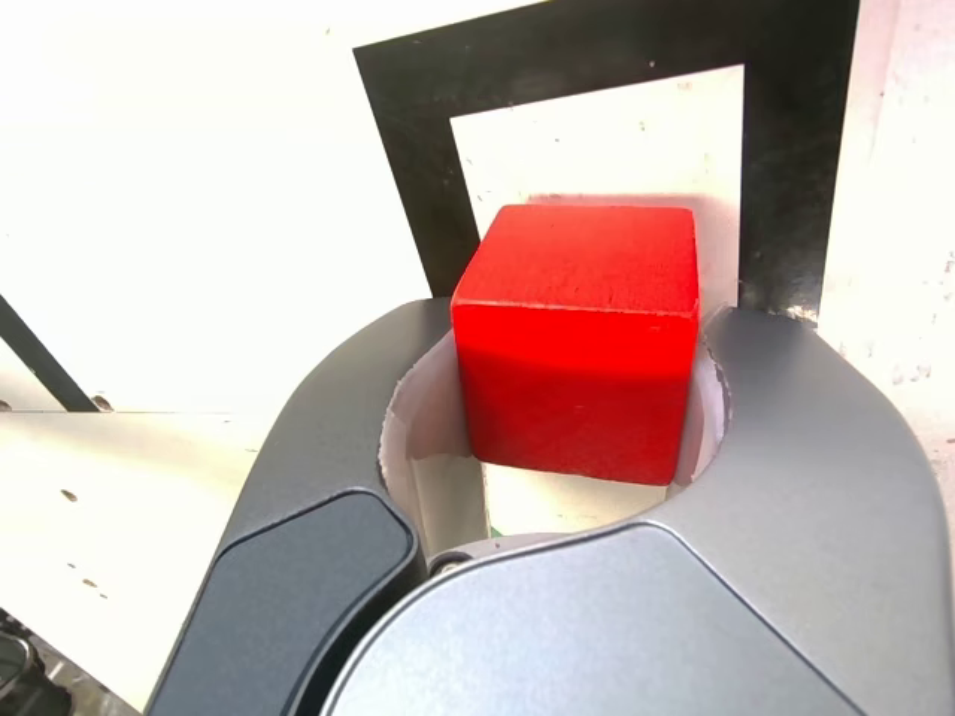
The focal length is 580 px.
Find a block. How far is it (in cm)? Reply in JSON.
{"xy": [582, 327], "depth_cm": 9.5}
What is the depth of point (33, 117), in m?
0.16
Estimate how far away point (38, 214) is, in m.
0.18
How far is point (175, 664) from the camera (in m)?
0.06
